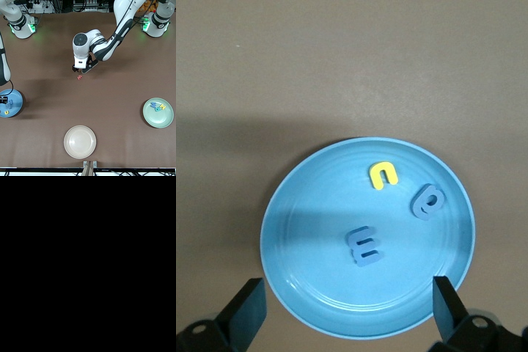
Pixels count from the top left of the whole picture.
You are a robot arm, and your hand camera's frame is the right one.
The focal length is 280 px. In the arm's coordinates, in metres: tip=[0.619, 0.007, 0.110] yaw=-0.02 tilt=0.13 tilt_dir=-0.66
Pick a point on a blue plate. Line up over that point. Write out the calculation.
Blue plate: at (294, 242)
Going straight down, the gripper lands at: (343, 218)
Offset right in the image ≈ -0.048 m
Offset up in the image ≈ -0.020 m
Image right, in the arm's axes = (cos(yaw), sin(yaw)) = (cos(-0.02), sin(-0.02)) = (1.000, -0.020)
Image up, in the arm's axes = (-sin(yaw), cos(yaw)) = (0.020, 1.000)
Move = offset right × image right + offset up × image up = -0.048 × (1.000, -0.020) + (-0.020) × (0.020, 1.000) = (-0.048, -0.019) m
Target = tip + move = (0.619, 0.007) + (-0.048, -0.019) = (0.571, -0.012) m
Distance to move = √((-0.048)² + (-0.019)²) = 0.052 m
Lined up to begin with (within 0.02 m)? 0.052 ≥ 0.02, so no
